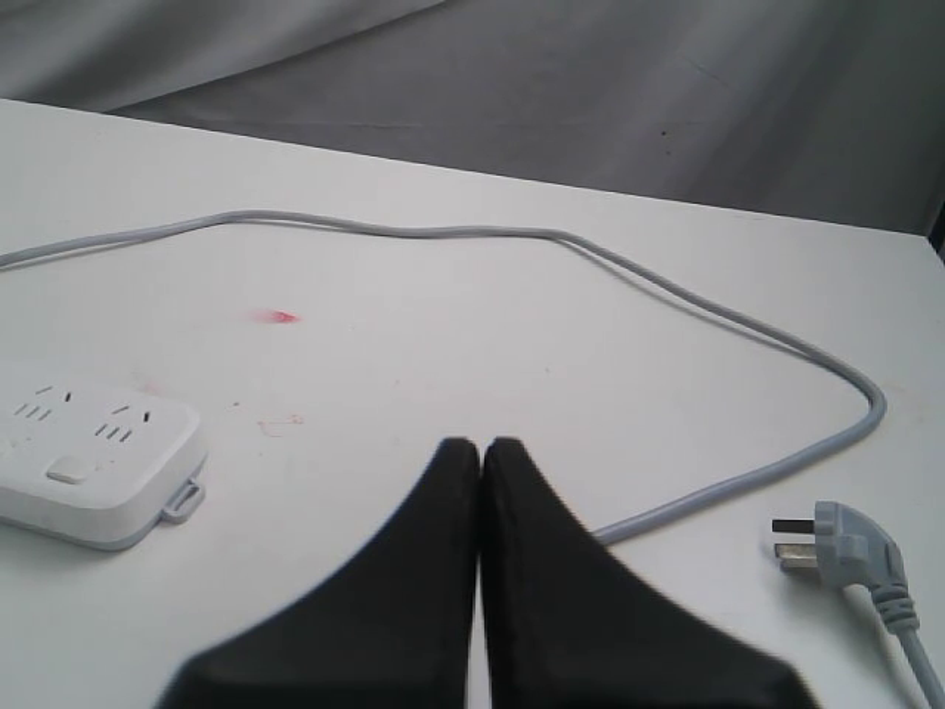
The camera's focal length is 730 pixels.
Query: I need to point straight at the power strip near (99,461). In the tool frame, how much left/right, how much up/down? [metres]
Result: Move 0.159 metres to the left and 0.092 metres down.
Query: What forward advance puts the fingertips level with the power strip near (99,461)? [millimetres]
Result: Looks like 178 millimetres.
